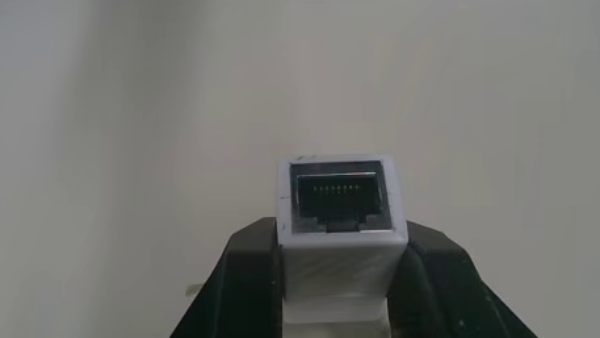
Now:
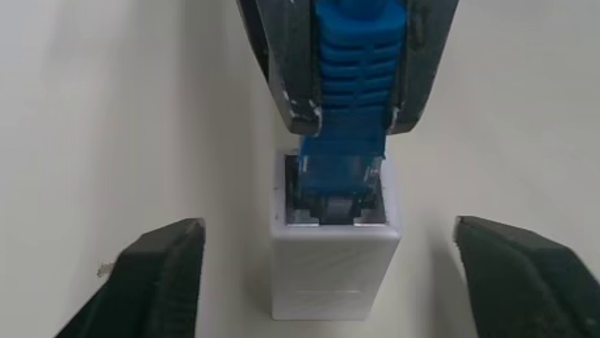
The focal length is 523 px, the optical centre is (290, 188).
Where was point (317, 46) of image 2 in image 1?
moved
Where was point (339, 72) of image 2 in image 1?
moved
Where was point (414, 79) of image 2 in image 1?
moved
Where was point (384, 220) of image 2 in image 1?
moved
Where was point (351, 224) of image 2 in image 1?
moved
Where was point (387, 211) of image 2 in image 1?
moved
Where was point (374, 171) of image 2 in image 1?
moved
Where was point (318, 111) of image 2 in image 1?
moved
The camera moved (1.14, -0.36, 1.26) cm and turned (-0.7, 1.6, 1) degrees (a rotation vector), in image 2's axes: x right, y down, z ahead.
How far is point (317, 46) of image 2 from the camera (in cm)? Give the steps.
Match in image 1: it moved, so can't triangulate
Depth by eye ≈ 6.9 cm
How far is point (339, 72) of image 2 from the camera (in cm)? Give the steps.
Match in image 1: it moved, so can't triangulate
Depth by eye ≈ 6.8 cm
